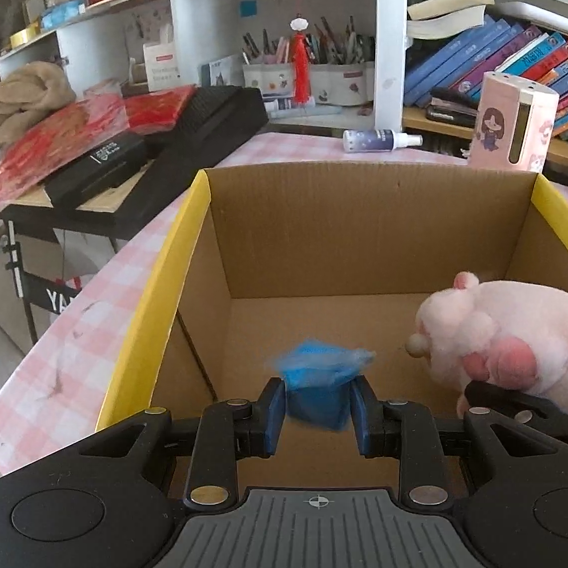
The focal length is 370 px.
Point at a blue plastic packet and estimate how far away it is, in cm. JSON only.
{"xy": [317, 371], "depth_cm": 13.0}
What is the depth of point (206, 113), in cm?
51.8
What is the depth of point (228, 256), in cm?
26.7
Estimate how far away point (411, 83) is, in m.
0.531
